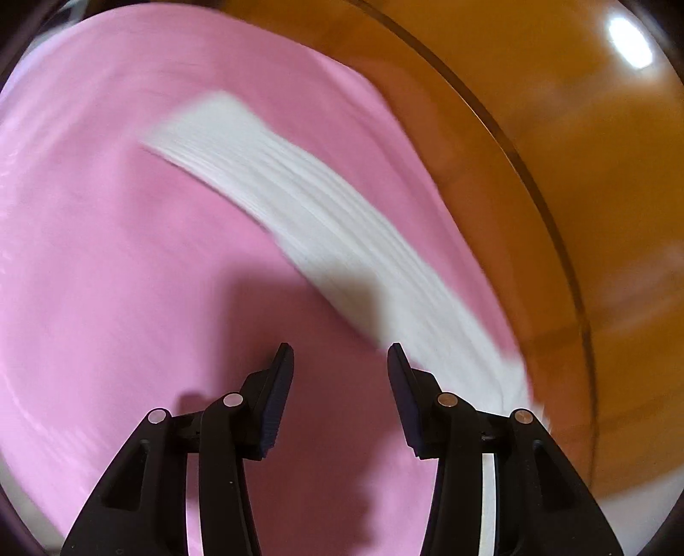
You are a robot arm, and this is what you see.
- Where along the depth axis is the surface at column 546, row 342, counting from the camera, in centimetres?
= 44.7
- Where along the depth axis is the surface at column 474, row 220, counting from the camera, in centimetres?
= 44.7
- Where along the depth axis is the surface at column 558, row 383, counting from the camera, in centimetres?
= 45.6
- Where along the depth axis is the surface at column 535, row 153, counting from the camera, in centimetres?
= 31.2
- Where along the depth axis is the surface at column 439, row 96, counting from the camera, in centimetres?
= 35.8
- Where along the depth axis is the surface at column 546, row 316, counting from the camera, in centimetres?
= 42.8
